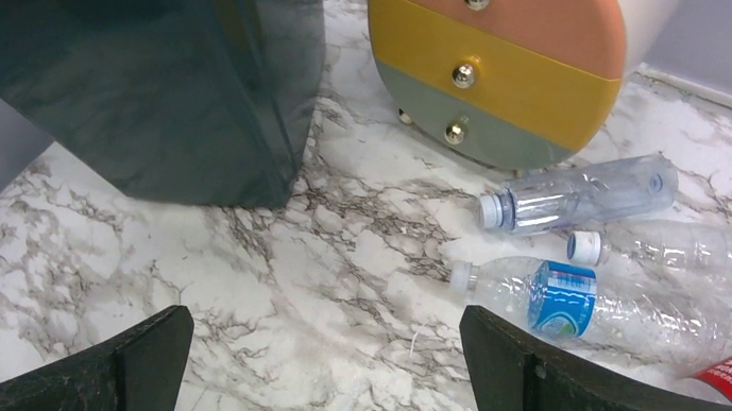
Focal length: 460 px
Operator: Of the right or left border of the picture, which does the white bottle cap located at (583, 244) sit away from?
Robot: Left
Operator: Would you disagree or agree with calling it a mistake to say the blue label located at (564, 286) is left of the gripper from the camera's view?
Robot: Agree
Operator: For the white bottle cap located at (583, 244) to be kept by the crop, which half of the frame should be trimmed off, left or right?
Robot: Left
